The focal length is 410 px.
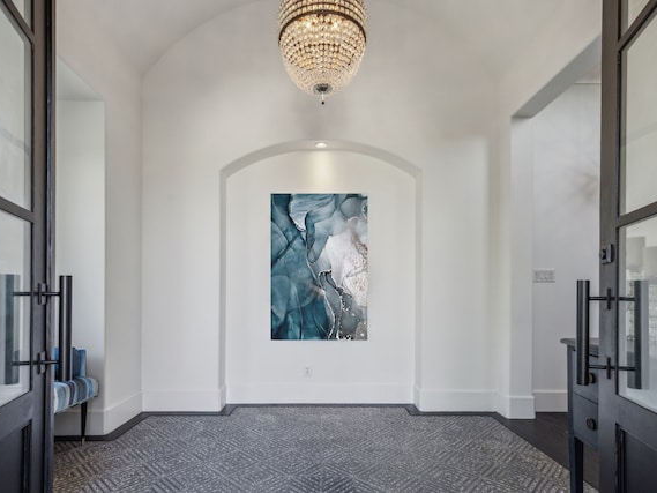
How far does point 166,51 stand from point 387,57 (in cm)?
200

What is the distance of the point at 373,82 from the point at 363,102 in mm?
202

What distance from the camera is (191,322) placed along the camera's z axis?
3.68m

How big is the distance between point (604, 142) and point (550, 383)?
3072mm

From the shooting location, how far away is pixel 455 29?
375cm

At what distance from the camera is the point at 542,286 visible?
12.9 feet

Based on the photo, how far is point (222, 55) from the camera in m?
3.74

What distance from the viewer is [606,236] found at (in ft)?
5.00

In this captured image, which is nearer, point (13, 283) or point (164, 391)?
point (13, 283)

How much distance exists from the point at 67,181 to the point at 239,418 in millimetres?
2352

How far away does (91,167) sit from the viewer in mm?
3104

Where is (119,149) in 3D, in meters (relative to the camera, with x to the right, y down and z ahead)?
(-1.70, -0.79, 3.32)

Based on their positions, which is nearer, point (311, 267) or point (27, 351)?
point (27, 351)

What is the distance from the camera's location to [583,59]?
2739 mm

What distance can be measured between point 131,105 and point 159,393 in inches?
99.5

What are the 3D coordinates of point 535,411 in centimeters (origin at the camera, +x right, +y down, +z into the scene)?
(185, 148, 379)

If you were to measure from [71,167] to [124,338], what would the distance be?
4.64 ft

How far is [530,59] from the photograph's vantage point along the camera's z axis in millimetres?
3300

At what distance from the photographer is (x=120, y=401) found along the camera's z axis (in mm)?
3302

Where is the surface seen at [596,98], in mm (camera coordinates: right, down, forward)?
(2533, -1400, 4013)

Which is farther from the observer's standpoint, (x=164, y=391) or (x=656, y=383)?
(x=164, y=391)
